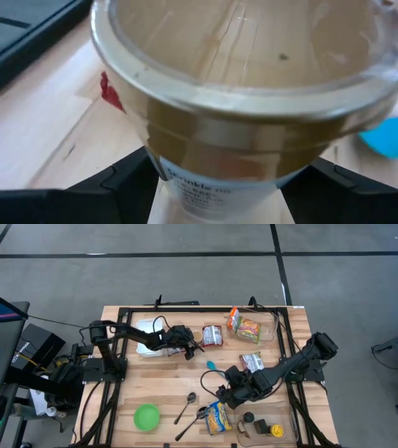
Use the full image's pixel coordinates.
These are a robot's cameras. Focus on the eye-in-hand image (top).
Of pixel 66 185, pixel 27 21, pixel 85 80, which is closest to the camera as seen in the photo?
pixel 66 185

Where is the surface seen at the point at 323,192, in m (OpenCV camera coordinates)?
(0.041, 0.026, 0.067)

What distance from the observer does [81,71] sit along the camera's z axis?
0.209 meters

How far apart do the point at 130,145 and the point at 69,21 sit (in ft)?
0.670

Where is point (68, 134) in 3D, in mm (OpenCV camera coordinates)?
(-109, 16, 166)

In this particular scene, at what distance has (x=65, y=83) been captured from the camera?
0.199m

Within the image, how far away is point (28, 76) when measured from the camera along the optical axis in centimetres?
20.4

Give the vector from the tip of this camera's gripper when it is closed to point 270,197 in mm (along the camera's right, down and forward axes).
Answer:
(39, 38, 29)

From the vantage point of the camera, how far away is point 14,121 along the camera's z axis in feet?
0.565

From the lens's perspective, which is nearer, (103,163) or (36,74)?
(103,163)

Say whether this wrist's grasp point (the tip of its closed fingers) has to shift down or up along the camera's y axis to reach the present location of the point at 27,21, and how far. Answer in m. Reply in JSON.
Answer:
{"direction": "up", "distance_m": 0.130}

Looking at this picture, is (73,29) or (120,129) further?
(73,29)

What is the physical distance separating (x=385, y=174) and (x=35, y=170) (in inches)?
10.21

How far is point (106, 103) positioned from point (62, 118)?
0.038 m

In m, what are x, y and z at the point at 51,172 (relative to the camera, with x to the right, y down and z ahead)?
(-0.110, 0.043, 0.147)

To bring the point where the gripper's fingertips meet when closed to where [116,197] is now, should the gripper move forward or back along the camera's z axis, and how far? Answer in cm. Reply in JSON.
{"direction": "back", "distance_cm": 5.2}

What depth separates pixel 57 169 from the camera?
149mm

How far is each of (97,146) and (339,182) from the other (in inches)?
6.26

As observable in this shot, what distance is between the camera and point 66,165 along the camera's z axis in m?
0.150

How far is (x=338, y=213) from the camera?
0.200 ft

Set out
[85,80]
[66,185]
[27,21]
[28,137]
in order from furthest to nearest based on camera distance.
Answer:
1. [27,21]
2. [85,80]
3. [28,137]
4. [66,185]

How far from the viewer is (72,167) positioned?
0.492ft

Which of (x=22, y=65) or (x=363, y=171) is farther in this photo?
(x=22, y=65)

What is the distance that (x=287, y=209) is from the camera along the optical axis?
134 mm

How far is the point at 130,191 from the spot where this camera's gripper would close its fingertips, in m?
0.055

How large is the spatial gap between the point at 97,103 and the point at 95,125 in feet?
0.081

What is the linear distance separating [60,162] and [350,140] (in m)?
0.230
